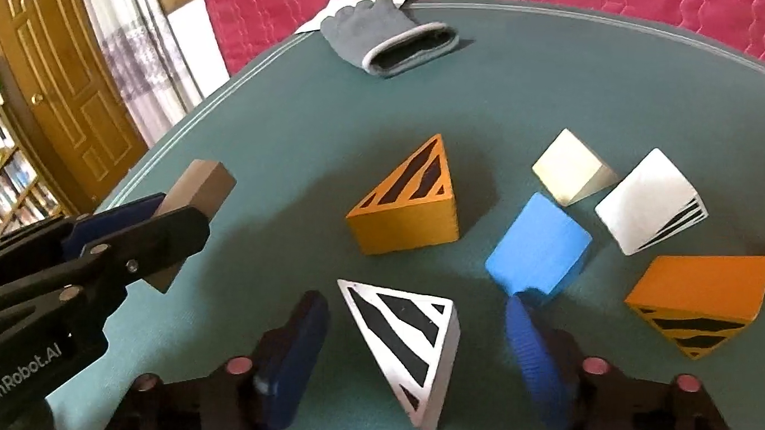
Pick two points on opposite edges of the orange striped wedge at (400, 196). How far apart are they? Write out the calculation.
True size ≈ 3.9 cm
Opposite edges: (354, 206), (452, 186)
Size in pixels = √((452 − 354)² + (206 − 186)²) = 100 px
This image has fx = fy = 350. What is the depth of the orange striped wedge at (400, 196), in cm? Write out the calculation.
Distance = focal length × true size / size in pixels = 350 × 3.9 / 100 = 13.7 cm
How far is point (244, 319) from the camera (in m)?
0.140
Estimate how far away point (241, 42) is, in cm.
63.4
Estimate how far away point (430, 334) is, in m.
0.094
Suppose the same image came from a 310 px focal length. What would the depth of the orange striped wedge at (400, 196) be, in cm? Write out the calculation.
Distance = focal length × true size / size in pixels = 310 × 3.9 / 100 = 12.1 cm
